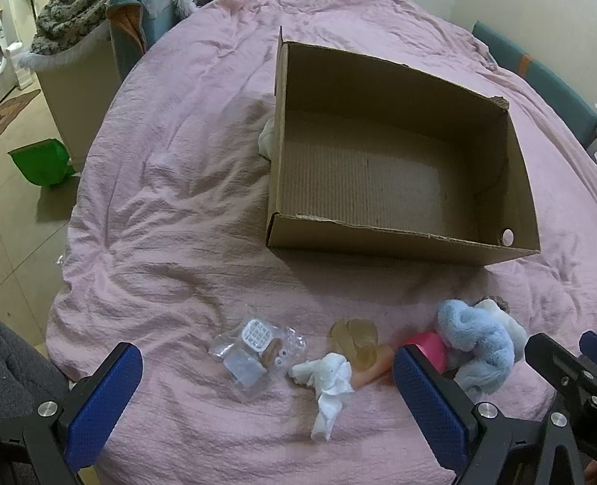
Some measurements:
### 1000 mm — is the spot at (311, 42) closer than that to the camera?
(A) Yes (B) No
(A)

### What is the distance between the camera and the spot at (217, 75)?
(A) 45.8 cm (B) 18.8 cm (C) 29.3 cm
(A)

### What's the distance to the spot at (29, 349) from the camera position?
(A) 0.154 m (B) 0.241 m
(A)

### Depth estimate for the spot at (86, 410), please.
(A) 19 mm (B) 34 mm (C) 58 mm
(C)

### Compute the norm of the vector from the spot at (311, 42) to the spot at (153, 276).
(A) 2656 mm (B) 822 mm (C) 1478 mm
(B)

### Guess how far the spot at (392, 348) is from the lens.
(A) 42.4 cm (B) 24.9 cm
(B)

